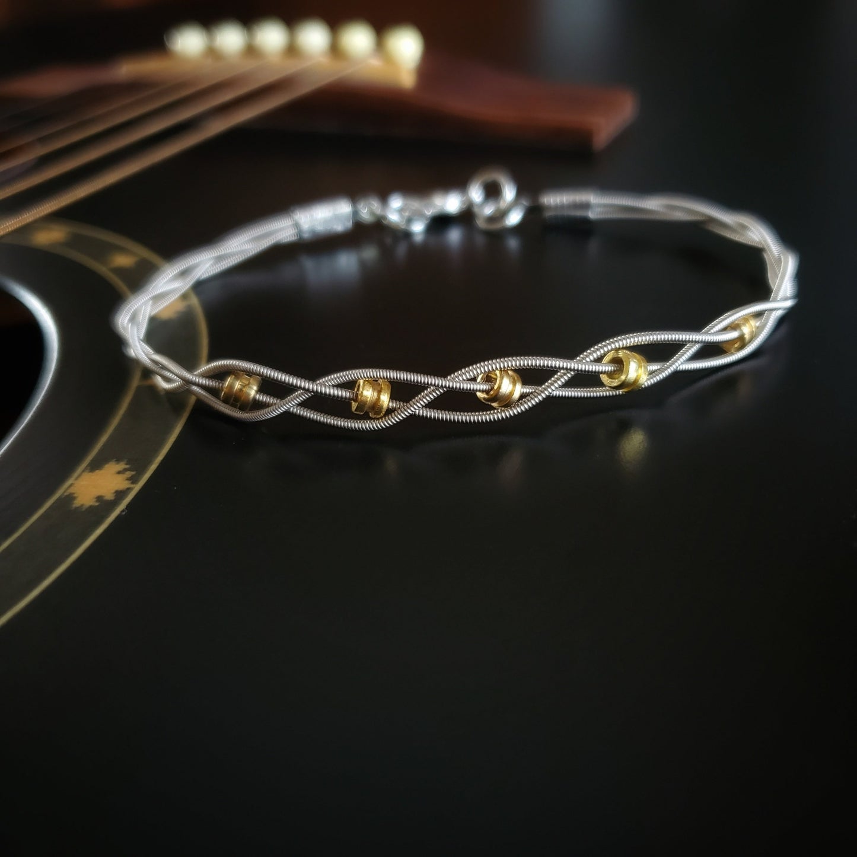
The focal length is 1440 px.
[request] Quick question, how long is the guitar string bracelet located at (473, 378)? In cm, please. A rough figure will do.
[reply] It measures roughly 7 centimetres.
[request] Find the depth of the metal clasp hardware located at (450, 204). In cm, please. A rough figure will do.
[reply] Maybe 17 centimetres.
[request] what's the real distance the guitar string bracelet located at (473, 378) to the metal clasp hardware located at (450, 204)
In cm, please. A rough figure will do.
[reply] Roughly 4 centimetres in a straight line.
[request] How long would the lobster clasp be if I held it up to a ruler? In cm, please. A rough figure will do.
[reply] 1 centimetre end to end.
